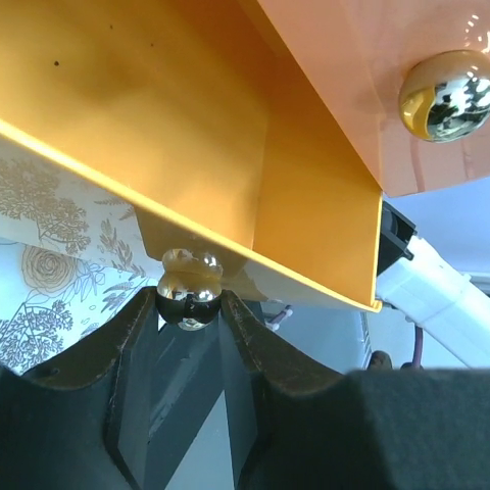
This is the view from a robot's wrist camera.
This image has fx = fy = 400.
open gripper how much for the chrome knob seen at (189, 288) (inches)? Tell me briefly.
Around 0.8 in across.
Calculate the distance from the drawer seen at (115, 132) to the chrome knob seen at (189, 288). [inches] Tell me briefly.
Roughly 3.3 in.
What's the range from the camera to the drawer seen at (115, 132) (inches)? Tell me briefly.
Estimated at 6.9 in.
